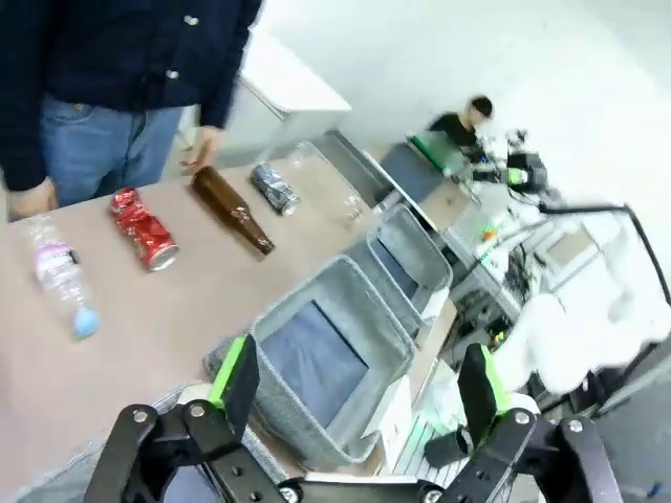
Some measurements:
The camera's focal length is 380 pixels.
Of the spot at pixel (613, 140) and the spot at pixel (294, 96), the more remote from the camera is the spot at pixel (613, 140).
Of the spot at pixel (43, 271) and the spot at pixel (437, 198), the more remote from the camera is the spot at pixel (437, 198).
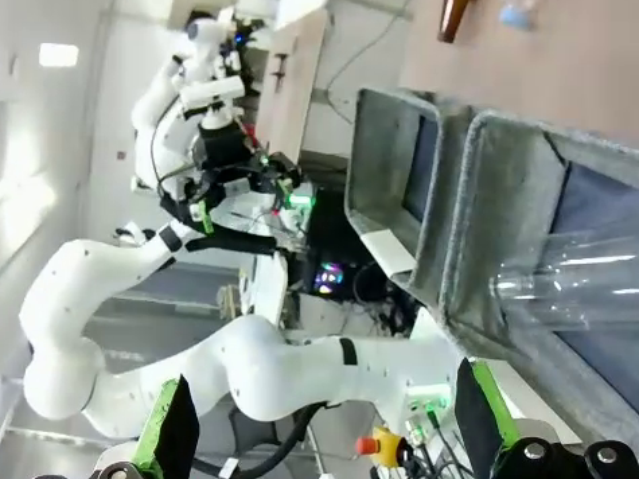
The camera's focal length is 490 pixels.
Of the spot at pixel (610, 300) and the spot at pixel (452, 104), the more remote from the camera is the spot at pixel (452, 104).
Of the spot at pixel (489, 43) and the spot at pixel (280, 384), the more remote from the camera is the spot at pixel (280, 384).
